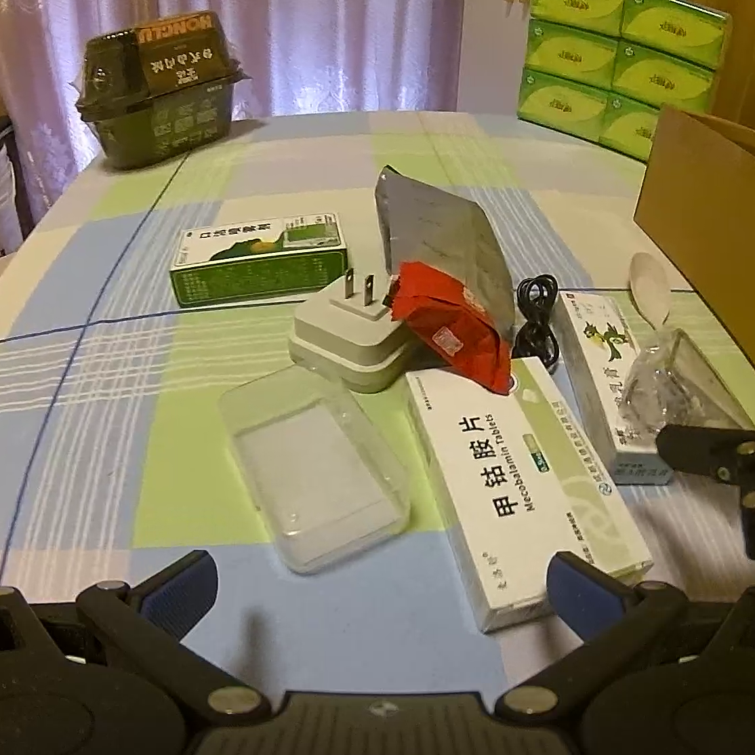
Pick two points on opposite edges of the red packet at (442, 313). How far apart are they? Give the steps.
Physical span ≈ 6.8 cm
Endpoints: (399, 276), (509, 369)
Span in pixels = sqrt((509 - 399)^2 + (369 - 276)^2) = 144 px
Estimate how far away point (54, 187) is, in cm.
120.9
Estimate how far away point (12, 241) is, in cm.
111.8
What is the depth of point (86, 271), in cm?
34.0
